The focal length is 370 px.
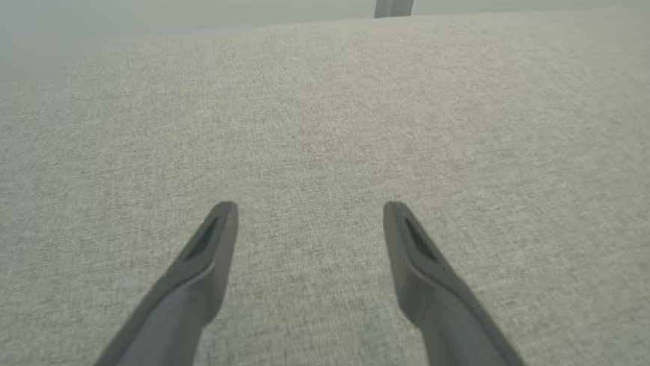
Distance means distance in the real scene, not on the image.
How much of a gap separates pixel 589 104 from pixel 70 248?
0.945 ft

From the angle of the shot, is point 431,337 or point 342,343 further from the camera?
point 342,343

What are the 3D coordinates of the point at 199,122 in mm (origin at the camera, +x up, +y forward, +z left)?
(34, 202, 70)

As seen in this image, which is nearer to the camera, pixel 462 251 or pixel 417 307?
pixel 417 307

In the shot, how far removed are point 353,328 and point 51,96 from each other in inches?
9.28

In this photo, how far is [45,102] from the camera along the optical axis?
21.8 centimetres

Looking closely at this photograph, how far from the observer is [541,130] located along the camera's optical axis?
207 millimetres

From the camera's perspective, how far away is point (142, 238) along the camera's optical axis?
0.14m

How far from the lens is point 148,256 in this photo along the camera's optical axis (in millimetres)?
136

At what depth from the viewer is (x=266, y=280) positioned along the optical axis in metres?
0.13

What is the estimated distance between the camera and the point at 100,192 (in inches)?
6.26

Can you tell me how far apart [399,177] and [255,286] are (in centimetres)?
8.4

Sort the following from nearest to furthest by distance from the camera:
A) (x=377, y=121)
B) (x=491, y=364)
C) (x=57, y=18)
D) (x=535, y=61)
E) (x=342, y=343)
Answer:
(x=491, y=364)
(x=342, y=343)
(x=377, y=121)
(x=535, y=61)
(x=57, y=18)

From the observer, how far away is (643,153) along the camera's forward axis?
197 millimetres

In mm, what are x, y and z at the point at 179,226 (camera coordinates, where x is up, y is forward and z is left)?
(-18, 147, 60)

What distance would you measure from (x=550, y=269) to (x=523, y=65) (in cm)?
18.1

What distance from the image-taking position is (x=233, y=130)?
0.20m

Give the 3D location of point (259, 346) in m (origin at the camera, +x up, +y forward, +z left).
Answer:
(-0.053, 0.116, 0.021)

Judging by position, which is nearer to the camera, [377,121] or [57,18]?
[377,121]

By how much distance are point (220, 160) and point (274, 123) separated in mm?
41

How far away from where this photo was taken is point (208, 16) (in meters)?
0.59

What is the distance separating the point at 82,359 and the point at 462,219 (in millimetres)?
150

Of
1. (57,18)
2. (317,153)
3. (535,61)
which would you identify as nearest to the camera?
(317,153)
